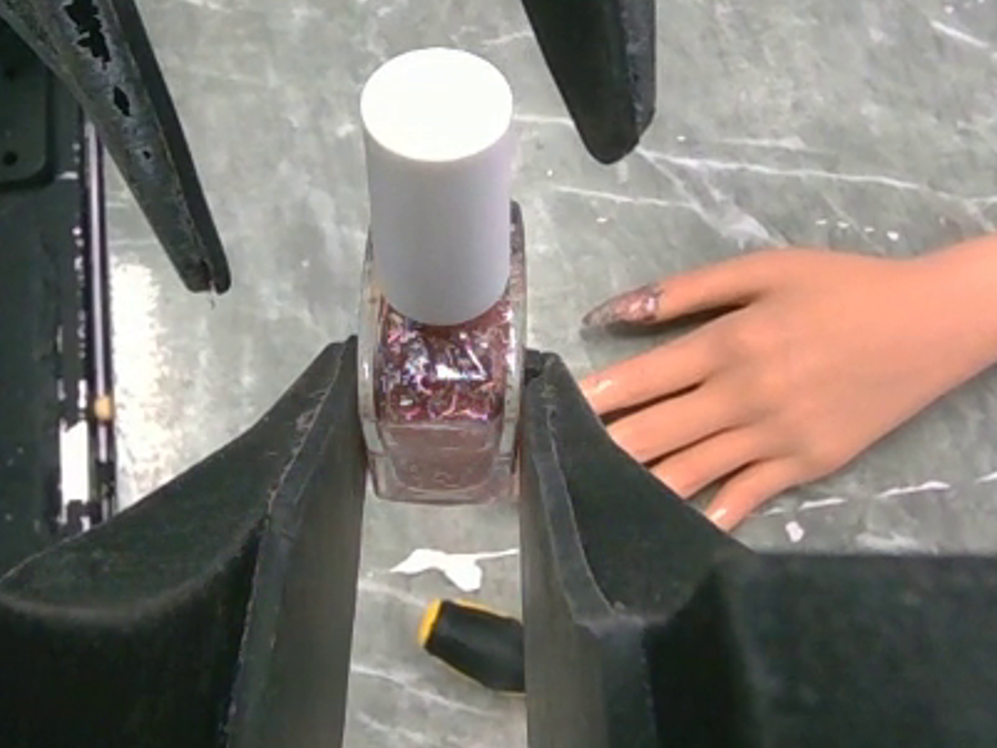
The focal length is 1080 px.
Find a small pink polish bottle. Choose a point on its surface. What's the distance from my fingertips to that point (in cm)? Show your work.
Where the fingertips would meet: at (445, 372), depth ≈ 14.9 cm
Small pink polish bottle: at (441, 326), depth ≈ 12.7 cm
Ahead = object depth − fingertip depth = 12.7 − 14.9 = -2.2 cm
Right of the fingertips ≈ 0.0 cm
Down from the fingertips ≈ -0.8 cm
Distance = √(ahead² + right² + down²) = √((-2.2)² + 0.0² + (-0.8)²) = 2.3 cm
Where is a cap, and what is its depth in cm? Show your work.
Location: (433, 105)
Edge pixels: (370, 190), (511, 182)
Apparent size = √((511 − 370)² + (190 − 182)²) = 141 px
Actual size ≈ 1.5 cm
Depth = focal length × actual size ÷ apparent size = 1080 × 1.5 ÷ 141 = 11.5 cm
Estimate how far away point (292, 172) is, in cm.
45.5
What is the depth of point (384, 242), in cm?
11.9
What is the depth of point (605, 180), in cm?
45.2
